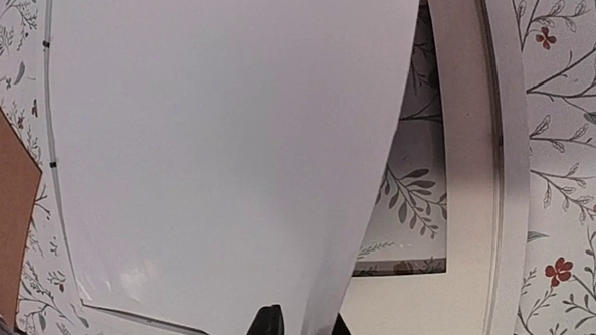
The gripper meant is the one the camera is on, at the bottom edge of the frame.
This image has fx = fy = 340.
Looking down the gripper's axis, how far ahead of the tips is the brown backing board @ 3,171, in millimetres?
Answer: 179 millimetres
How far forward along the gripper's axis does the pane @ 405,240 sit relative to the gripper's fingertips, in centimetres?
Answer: 7.2 centimetres
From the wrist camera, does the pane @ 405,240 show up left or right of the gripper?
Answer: Right
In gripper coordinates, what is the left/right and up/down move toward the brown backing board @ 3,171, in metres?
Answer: 0.313 metres left and 0.058 metres down
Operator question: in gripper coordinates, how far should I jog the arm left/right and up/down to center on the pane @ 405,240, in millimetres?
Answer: 60 millimetres right and 34 millimetres down
